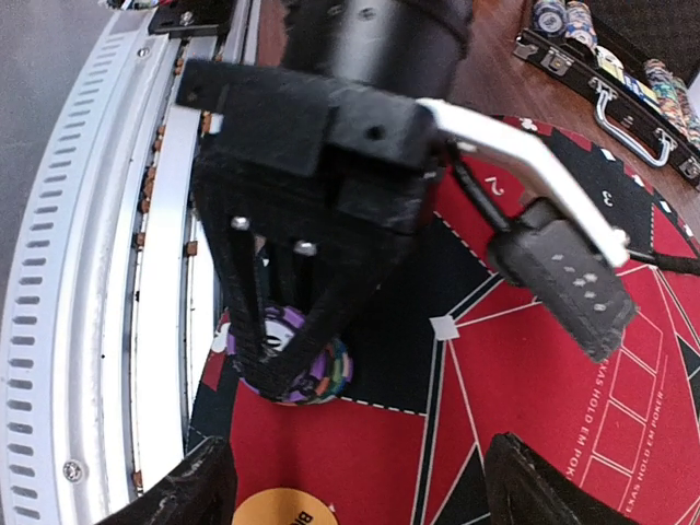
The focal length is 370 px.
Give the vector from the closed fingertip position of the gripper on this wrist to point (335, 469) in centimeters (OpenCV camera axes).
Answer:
(-1.0, 3.8, 5.4)

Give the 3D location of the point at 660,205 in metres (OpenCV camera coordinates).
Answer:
(0.292, -0.051, 0.271)

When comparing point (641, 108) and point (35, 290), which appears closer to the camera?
point (35, 290)

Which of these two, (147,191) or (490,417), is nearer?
(490,417)

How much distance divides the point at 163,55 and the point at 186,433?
0.846 feet

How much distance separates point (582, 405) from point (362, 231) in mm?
184

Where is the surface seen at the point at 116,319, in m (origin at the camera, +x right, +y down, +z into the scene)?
(-0.116, 0.030, 0.154)

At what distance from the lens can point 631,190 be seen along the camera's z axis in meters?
0.265

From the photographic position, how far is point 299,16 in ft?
0.320

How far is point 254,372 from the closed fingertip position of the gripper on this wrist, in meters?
0.051

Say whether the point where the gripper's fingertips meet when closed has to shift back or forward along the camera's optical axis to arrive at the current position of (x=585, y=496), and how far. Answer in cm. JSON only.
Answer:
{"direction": "back", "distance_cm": 3.7}

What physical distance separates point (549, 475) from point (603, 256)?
0.060m

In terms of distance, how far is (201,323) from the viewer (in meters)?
0.164

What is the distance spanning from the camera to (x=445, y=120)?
0.086 meters

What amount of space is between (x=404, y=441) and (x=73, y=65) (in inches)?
13.73

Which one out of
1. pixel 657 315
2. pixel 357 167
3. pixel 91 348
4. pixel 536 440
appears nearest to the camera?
pixel 357 167

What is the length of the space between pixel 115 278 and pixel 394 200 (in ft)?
0.504

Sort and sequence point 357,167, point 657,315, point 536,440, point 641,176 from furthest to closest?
point 641,176 → point 657,315 → point 536,440 → point 357,167

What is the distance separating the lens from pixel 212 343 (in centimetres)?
15.8

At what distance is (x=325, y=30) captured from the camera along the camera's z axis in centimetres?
9.0

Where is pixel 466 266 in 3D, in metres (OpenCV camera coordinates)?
(0.062, 0.004, 0.200)

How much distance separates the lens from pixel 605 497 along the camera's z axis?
0.513 ft

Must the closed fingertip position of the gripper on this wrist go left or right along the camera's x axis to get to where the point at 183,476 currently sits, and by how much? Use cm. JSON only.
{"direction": "left", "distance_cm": 4.1}

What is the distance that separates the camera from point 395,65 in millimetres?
90

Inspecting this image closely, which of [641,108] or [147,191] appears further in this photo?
[641,108]

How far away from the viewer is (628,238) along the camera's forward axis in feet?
0.788

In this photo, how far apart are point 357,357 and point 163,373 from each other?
91mm
